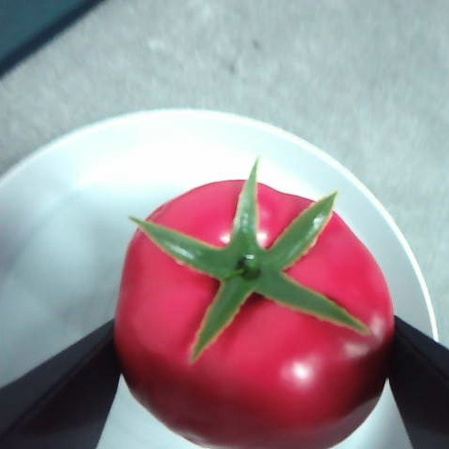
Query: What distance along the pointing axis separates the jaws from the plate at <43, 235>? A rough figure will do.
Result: Around 5cm to go.
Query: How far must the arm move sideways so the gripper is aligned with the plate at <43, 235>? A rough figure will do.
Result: 9cm left.
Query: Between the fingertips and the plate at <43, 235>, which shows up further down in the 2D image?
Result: In the 2D image, the fingertips appear further down.
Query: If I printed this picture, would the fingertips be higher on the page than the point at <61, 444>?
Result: Yes.
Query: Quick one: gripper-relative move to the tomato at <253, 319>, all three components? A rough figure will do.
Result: 0cm left, 2cm up and 3cm back to get there.
